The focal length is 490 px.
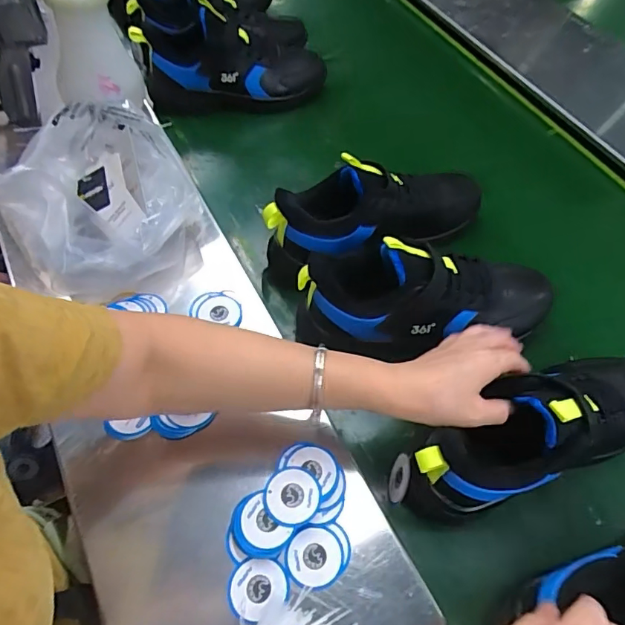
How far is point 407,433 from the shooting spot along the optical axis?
0.501 meters

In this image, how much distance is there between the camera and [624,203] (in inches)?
27.64

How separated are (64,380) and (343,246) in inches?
12.85

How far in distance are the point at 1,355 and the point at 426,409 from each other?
290 mm

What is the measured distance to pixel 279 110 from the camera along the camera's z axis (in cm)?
76.7

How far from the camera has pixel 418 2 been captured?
0.907 metres

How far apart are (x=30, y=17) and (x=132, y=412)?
0.487m

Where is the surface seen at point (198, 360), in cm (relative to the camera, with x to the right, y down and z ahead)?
(-9.0, 3.7, 38.8)

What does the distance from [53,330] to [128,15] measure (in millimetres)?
608

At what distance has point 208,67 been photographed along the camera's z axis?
0.694 meters

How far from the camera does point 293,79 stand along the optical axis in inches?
28.89

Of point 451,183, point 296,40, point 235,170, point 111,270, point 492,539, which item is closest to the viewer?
point 492,539

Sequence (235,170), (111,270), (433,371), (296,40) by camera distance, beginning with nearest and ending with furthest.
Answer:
(433,371), (111,270), (235,170), (296,40)

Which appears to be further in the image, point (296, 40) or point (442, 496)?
point (296, 40)

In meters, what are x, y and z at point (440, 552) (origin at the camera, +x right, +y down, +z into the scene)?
(0.118, 0.222, 0.451)

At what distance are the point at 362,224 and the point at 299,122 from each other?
1.017 feet

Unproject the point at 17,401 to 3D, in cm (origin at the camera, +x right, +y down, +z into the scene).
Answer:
(-16.6, 5.0, 28.0)

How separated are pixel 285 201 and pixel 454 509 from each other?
34.0cm

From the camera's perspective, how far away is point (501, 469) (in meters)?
0.399

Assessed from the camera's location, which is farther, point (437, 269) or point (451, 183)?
point (451, 183)

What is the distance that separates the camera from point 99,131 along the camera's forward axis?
1.874 ft

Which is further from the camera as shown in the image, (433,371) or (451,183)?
(451,183)

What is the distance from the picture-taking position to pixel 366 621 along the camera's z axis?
0.390 metres
